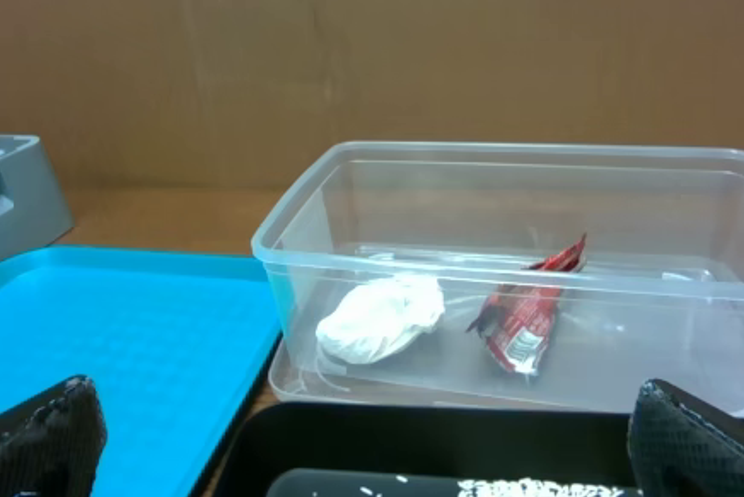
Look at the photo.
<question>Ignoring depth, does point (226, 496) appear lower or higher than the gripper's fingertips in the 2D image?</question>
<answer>lower</answer>
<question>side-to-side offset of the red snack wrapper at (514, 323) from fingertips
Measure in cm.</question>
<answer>right: 8 cm</answer>
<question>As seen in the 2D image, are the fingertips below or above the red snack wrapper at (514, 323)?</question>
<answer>below</answer>
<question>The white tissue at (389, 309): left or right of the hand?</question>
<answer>right</answer>
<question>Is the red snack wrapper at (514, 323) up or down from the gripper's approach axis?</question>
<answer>down</answer>
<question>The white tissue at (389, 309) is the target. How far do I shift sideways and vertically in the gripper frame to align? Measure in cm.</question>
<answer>right: 2 cm, down: 14 cm</answer>
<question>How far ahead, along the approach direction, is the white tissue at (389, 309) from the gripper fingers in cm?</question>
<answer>roughly 23 cm</answer>
